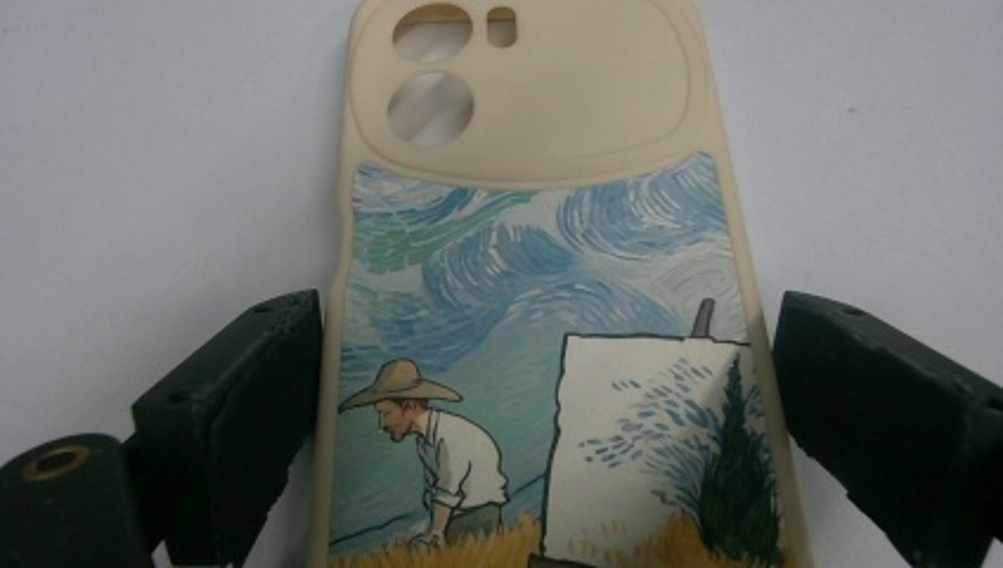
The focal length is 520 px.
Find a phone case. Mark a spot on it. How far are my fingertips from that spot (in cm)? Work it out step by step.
Where the fingertips would meet: pixel (545, 318), depth ≈ 11.4 cm
Phone case: pixel (552, 431), depth ≈ 8.5 cm
Ahead = object depth - fingertip depth = 8.5 - 11.4 = -2.9 cm
Right of the fingertips ≈ -0.1 cm
Down from the fingertips ≈ 1.7 cm
Distance = √(ahead² + right² + down²) = √((-2.9)² + (-0.1)² + 1.7²) = 3.4 cm
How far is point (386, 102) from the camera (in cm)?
11.5
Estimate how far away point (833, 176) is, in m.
0.12
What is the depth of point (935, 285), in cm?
11.1
